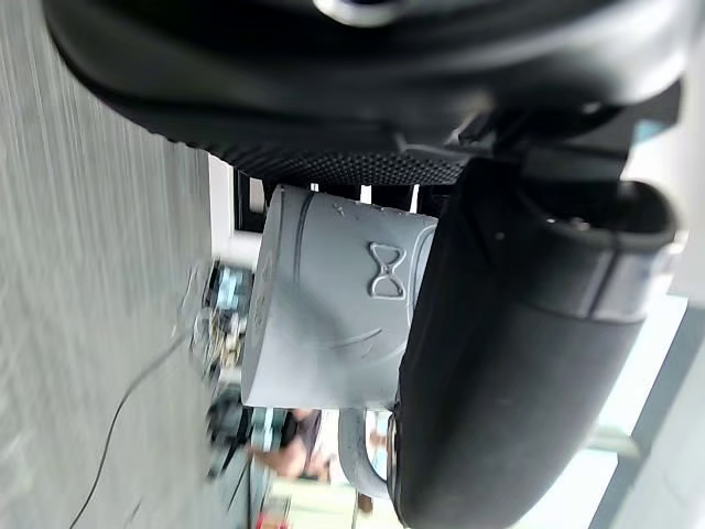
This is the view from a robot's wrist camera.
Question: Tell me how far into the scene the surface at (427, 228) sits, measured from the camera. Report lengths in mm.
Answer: Approximately 93 millimeters.

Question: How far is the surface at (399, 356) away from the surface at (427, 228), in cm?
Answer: Approximately 3.6 centimeters.

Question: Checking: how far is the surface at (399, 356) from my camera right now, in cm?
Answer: Approximately 8.8 centimeters.

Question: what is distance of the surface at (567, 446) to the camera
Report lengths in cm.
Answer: Approximately 5.4 centimeters.

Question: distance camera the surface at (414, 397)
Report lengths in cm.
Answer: Approximately 6.3 centimeters.

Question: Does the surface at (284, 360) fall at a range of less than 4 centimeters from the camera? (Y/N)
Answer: N.

